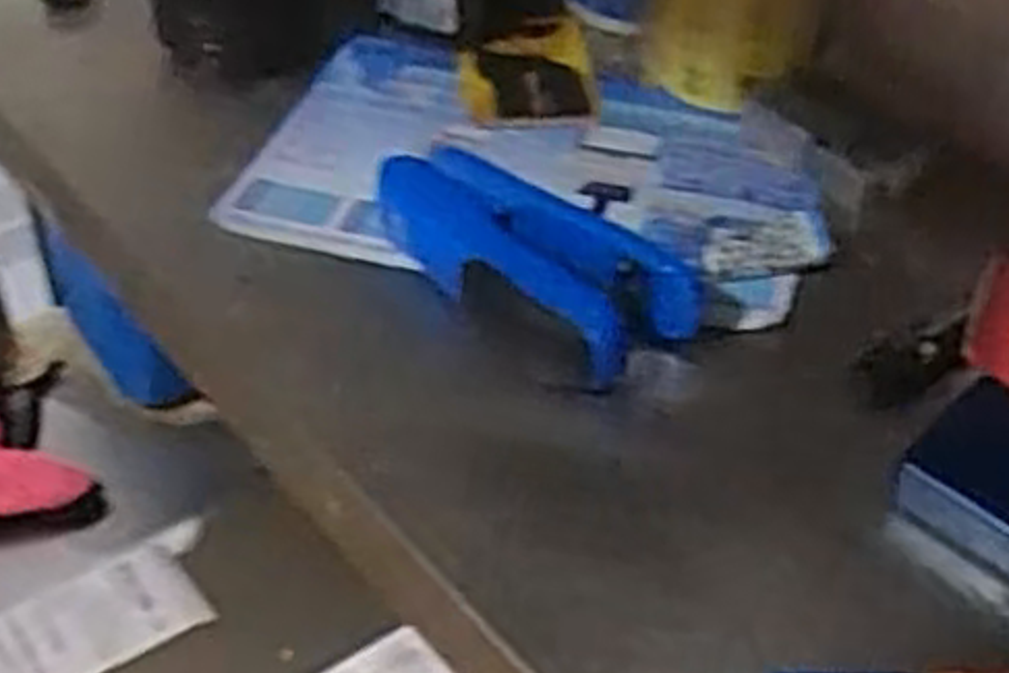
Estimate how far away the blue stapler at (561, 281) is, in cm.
50.8
